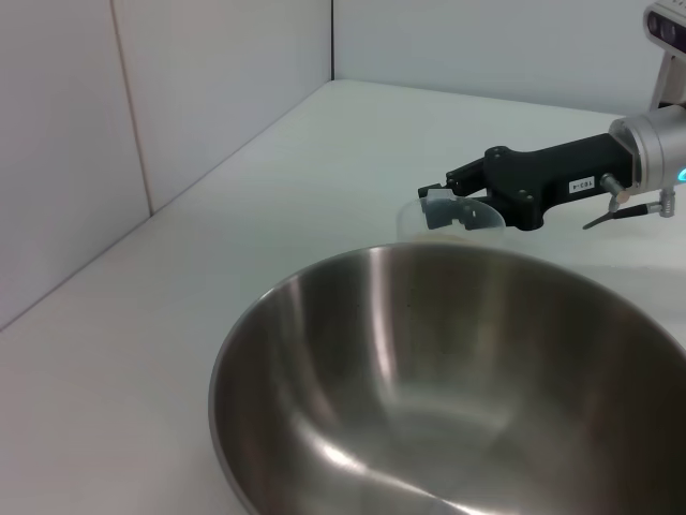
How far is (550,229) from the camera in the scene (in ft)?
1.851

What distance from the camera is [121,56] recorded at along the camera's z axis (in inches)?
20.06

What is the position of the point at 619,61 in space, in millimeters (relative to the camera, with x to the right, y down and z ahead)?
(322, -226, 751)

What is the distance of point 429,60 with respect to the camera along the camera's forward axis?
2.738ft

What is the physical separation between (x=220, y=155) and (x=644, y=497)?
494 mm

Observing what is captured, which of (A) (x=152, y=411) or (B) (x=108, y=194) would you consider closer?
(A) (x=152, y=411)

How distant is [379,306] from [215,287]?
0.537 ft

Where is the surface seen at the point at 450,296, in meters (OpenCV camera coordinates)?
(0.069, 0.022, 0.391)

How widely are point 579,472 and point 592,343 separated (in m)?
0.068

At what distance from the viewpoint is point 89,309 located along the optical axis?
478mm

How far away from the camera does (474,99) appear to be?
81.6cm

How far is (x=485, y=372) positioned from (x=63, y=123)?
33.7 centimetres

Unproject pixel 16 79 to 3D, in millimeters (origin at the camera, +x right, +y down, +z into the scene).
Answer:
(-206, -117, 427)

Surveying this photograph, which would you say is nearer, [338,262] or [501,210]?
[338,262]

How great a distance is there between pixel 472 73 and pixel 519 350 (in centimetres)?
52.7

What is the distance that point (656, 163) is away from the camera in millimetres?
442

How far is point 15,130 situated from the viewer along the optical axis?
434 millimetres

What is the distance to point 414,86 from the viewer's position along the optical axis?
0.859 meters

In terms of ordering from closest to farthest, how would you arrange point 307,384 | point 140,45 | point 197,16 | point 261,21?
point 307,384, point 140,45, point 197,16, point 261,21

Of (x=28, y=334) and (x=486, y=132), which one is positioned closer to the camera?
(x=28, y=334)

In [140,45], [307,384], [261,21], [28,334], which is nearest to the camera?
[307,384]

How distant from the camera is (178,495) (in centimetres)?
34.8

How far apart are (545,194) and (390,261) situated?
0.147 m
